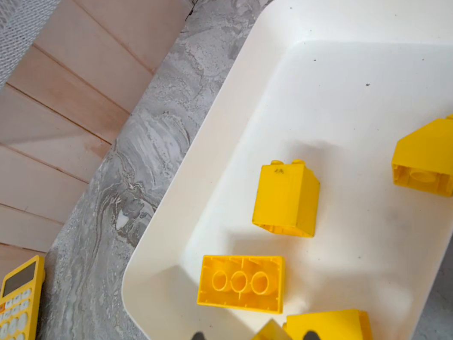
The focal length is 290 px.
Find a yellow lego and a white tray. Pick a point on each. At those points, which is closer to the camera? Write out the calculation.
Yellow lego: pixel (427, 159), depth ~ 14.6 cm
White tray: pixel (362, 62), depth ~ 22.8 cm
Comparison: 14.6 < 22.8
Closer: yellow lego
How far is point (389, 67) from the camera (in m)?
0.214
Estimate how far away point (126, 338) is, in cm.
25.4
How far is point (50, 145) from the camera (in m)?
0.407
